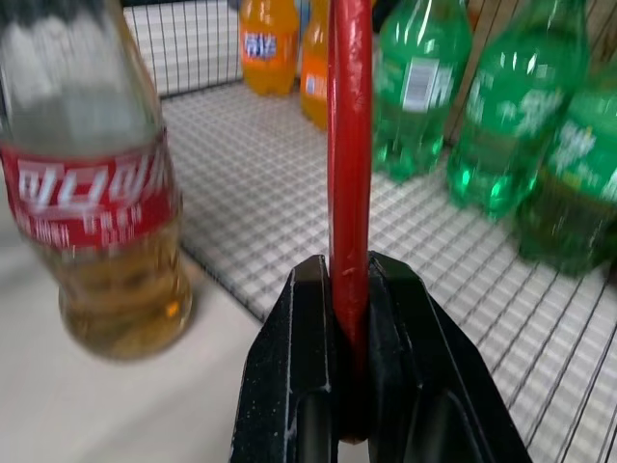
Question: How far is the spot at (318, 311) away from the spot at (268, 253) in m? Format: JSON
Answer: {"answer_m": 0.177}

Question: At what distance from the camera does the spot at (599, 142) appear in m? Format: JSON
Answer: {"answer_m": 0.196}

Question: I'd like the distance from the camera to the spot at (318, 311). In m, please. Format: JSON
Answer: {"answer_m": 0.067}

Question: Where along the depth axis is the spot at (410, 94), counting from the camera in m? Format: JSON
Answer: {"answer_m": 0.260}

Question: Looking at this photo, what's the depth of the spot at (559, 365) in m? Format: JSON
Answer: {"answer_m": 0.200}

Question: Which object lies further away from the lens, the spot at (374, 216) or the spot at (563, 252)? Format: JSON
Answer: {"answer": "spot at (374, 216)"}

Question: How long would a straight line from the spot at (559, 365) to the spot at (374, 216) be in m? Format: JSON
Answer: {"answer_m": 0.143}

